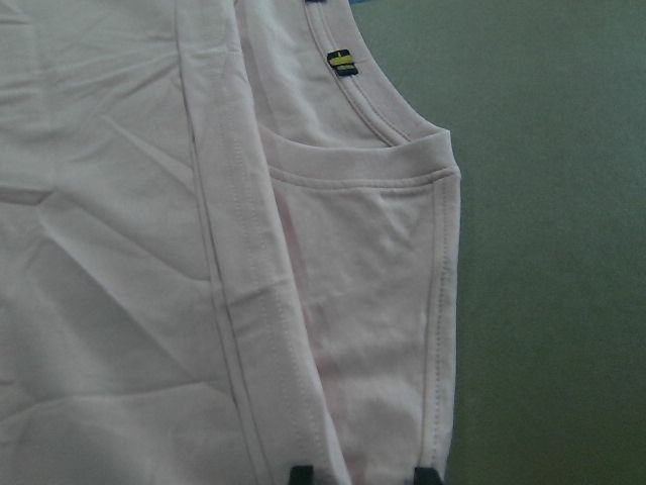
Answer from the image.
1. Depth to point (62, 364), please. Report lengths in inches. Leave out the unit.
6.8
2. Tell me: point (534, 64) or point (583, 191), which is nearer the camera?
point (583, 191)
3. Between point (347, 94) and point (93, 278), what's the distance? Report lengths in inches. Leave out the unit.
5.5
4. Of point (347, 94) and point (93, 278), which is a longer way from the camera?
point (347, 94)
5. How long would a straight line from point (534, 64) to point (266, 90) be? Report lengths in inches. Leave out the unit.
5.4
6. what depth is point (266, 90) at
Report lengths in inches. Leave out the unit.
9.0
